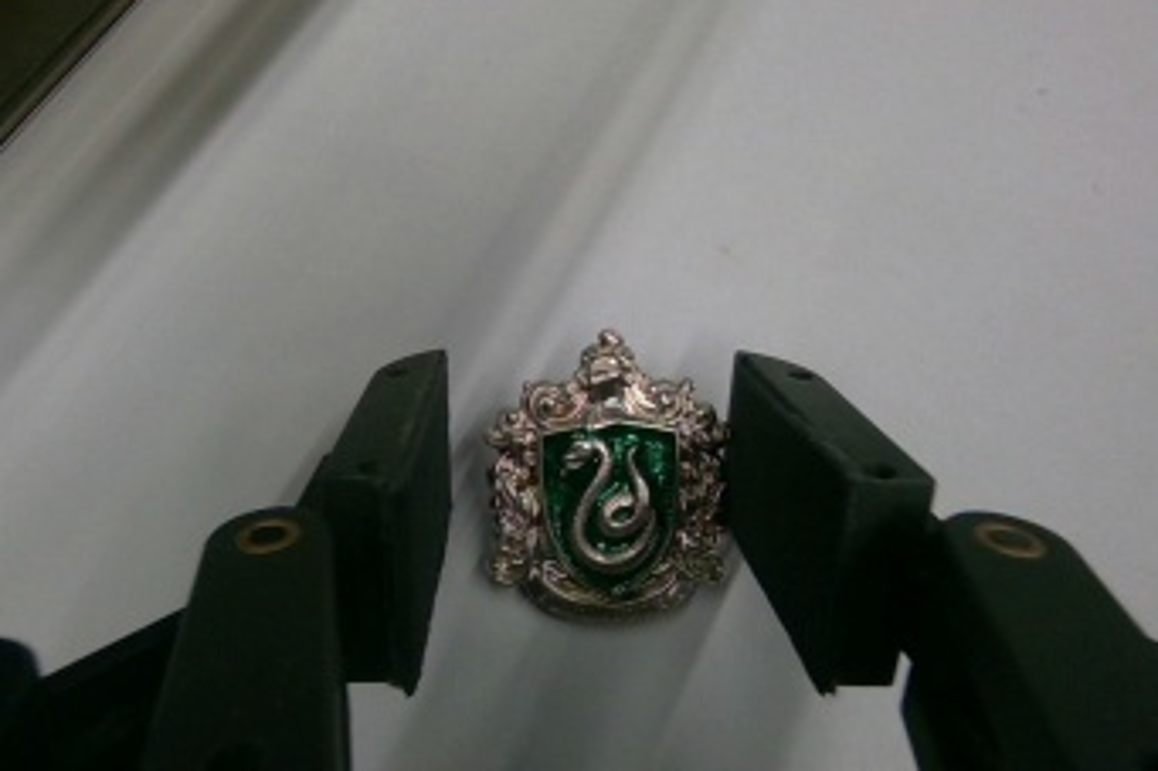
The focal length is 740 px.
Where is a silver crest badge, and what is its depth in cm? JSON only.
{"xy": [609, 443], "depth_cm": 9.7}
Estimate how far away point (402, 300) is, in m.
0.125
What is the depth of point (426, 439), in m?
0.083
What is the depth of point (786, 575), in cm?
8.0
